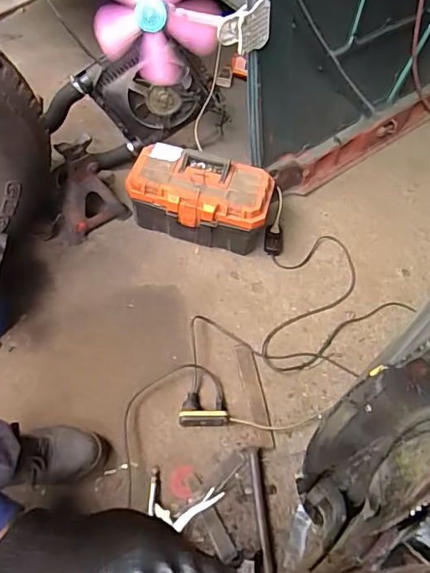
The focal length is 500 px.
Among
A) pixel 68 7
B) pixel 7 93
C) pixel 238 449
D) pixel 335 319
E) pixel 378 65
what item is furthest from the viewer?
pixel 68 7

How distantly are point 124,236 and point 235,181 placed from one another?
0.371 meters

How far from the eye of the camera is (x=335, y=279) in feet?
4.808

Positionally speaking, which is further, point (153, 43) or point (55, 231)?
point (55, 231)

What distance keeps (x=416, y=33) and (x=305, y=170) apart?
26.42 inches

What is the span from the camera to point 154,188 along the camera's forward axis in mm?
1333

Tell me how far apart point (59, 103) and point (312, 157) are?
31.77 inches

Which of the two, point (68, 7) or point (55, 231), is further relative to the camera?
point (68, 7)

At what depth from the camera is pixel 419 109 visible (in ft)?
6.177

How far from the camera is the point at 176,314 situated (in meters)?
1.355

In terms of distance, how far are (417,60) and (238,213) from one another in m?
1.042

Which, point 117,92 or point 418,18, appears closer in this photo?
point 117,92

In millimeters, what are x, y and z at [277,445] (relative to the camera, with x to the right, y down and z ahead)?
(143, 357, 1193)

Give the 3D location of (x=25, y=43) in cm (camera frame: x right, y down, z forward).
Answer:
(-78.7, -100.6, 195.1)

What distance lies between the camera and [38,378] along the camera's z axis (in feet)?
4.093

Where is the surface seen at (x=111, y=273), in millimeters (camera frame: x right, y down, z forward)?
(-291, -40, 1410)

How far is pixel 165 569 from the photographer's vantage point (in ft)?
0.851

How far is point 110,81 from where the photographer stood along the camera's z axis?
1378 mm

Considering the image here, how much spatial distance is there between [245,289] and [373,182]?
2.222 ft

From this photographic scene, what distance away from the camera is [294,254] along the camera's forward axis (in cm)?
149.5

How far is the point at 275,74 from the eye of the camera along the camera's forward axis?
1.383m

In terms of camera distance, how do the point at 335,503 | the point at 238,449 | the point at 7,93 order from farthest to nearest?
the point at 238,449 → the point at 7,93 → the point at 335,503

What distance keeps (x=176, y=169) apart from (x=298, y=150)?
1.567ft
